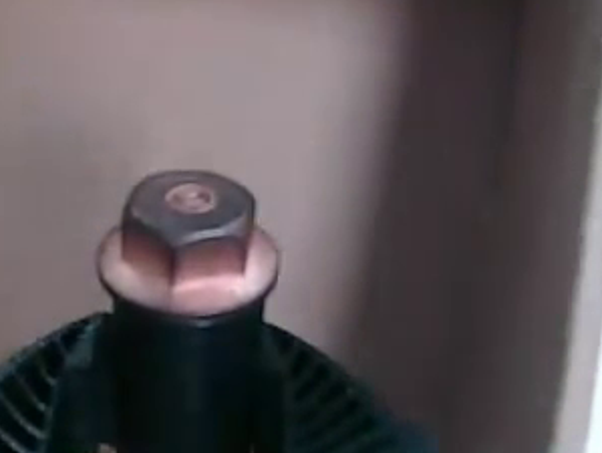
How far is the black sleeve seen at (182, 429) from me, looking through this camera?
11.7 centimetres
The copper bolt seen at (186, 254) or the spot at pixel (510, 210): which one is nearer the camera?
The copper bolt seen at (186, 254)
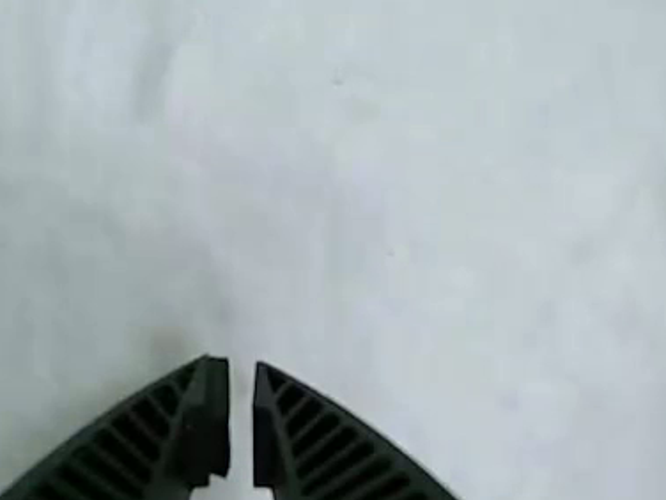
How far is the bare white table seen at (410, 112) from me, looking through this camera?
14.0 centimetres
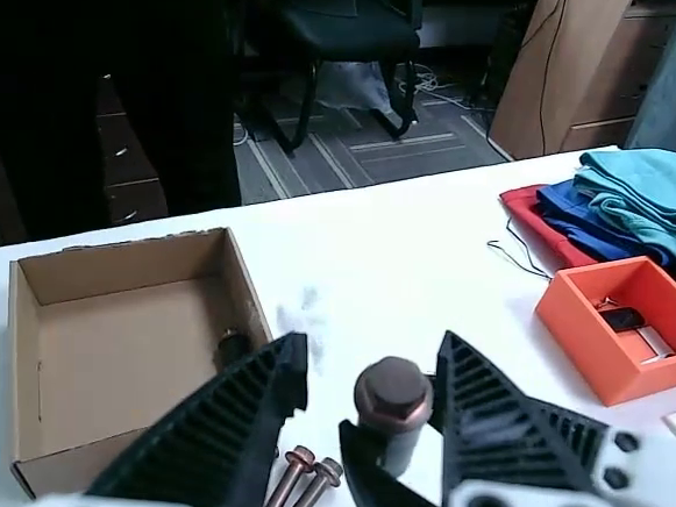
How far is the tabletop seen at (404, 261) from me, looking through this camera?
49.1 centimetres
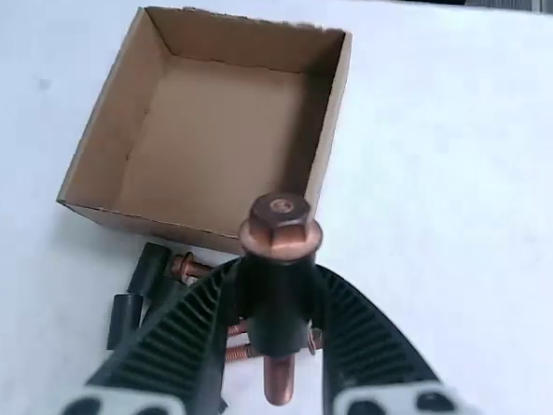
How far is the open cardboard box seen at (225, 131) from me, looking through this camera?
31.6 centimetres
